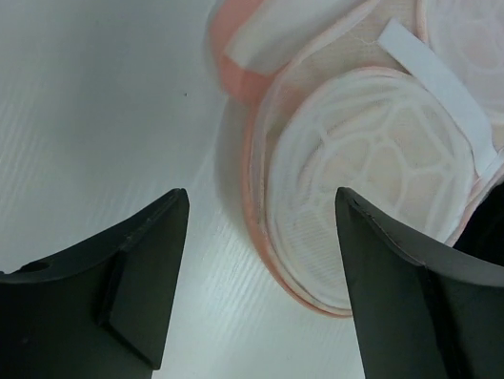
### In this image, how far are the gripper's fingertips from the bra at (388, 49)? Measure in cm.
13.2 centimetres.

